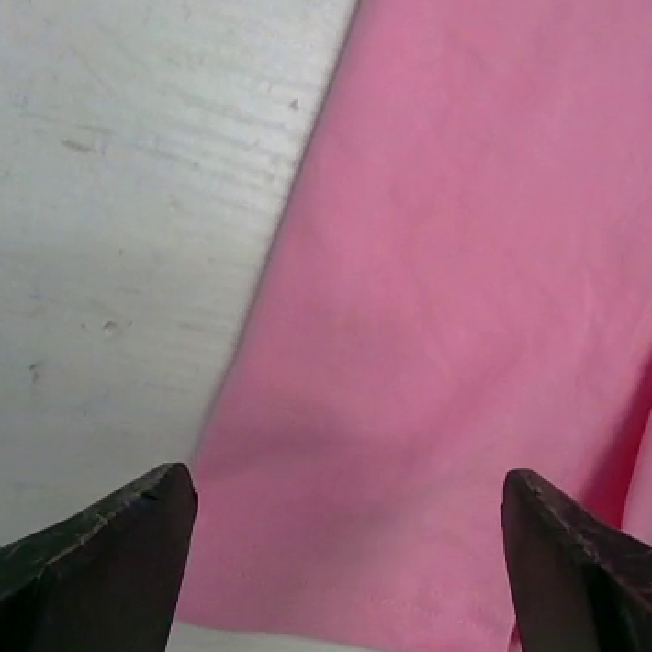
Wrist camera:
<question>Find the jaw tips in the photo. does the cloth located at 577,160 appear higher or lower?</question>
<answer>higher</answer>
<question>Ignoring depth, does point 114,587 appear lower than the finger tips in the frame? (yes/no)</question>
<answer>yes</answer>
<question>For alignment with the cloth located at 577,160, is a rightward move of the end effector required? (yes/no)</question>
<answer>yes</answer>
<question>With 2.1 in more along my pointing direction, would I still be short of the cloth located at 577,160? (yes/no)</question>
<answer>yes</answer>
